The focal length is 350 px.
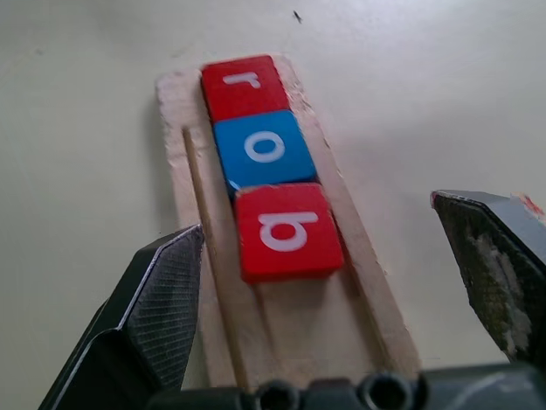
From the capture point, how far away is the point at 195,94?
140 millimetres

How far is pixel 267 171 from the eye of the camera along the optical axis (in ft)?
0.404

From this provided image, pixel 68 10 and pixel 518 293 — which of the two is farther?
pixel 68 10

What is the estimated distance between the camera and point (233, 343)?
0.102 meters

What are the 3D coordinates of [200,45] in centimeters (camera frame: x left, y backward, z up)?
(3.4, -16.2, 7.6)

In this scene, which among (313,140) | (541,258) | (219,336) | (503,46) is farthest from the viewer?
(503,46)

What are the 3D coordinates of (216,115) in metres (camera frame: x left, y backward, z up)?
(0.022, -0.131, 0.034)

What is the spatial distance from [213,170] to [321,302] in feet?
0.197

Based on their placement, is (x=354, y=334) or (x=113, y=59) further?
(x=113, y=59)

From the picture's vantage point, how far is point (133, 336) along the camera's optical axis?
6.3 centimetres

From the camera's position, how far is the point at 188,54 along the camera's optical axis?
0.158m

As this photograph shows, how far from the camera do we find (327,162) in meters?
0.133

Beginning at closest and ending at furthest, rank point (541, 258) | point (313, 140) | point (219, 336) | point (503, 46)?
point (541, 258), point (219, 336), point (313, 140), point (503, 46)

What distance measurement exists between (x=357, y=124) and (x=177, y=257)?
0.335 ft

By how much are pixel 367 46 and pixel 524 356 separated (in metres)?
0.153

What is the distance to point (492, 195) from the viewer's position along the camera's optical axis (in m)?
0.082

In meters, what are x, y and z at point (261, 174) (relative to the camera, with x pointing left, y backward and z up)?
(0.004, -0.122, 0.011)

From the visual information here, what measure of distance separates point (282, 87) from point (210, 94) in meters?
0.029

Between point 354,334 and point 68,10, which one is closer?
point 354,334

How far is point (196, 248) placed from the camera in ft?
0.354

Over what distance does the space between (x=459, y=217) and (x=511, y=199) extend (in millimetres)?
13

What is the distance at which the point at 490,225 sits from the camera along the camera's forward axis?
7.4cm

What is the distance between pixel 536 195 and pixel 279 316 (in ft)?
0.403
